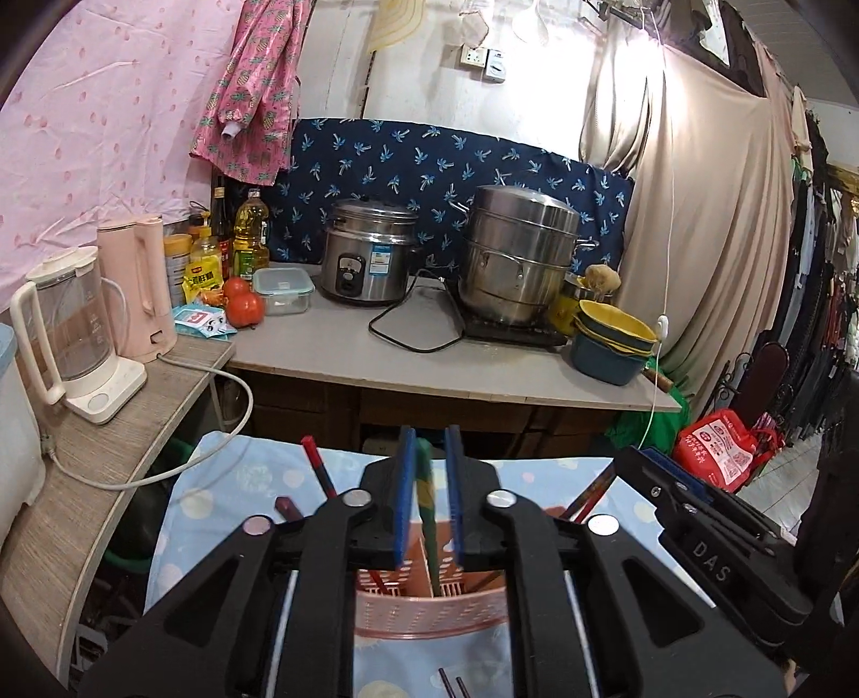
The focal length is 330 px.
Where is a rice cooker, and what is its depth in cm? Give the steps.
Position in the image: (368, 252)
Opposite edges: (357, 305), (378, 201)
Apparent size = sqrt((378 - 357)^2 + (305 - 201)^2) = 106 px
Physical size ≈ 26.4 cm
Depth = focal length * physical size / apparent size = 330 * 26.4 / 106 = 82.2 cm
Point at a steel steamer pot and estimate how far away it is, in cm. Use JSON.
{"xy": [518, 252], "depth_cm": 69.9}
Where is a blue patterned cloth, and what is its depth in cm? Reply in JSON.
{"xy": [231, 483], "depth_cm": 35.0}
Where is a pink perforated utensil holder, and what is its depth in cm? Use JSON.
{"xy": [429, 601], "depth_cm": 17.0}
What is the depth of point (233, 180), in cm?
85.2
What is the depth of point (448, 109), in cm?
92.0
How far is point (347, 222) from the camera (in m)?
0.75
